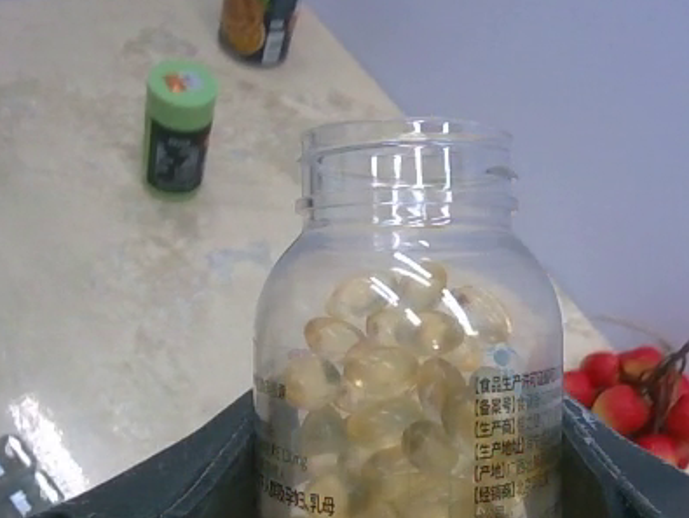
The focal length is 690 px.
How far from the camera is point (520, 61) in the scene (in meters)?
0.618

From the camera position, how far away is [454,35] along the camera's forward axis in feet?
2.191

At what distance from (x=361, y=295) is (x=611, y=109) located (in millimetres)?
532

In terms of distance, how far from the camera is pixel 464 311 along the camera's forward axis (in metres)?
0.094

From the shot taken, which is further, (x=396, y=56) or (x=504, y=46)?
(x=396, y=56)

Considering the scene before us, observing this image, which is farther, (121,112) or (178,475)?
(121,112)

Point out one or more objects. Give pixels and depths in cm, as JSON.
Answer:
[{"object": "bottle", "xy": [403, 442], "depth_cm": 9.1}]

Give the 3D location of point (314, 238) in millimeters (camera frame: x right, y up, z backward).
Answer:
(-4, 3, -105)

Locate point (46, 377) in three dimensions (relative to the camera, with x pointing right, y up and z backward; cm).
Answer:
(-19.9, -8.0, -47.7)

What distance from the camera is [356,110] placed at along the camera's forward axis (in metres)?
0.732

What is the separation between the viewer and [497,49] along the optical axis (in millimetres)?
633

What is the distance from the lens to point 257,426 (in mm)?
112

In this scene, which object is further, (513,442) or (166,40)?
(166,40)

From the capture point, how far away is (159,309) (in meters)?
0.530

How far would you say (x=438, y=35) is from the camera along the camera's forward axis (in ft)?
2.244

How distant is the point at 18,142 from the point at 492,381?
0.582 meters

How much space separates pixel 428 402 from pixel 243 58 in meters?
0.675

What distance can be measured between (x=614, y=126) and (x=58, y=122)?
18.43 inches
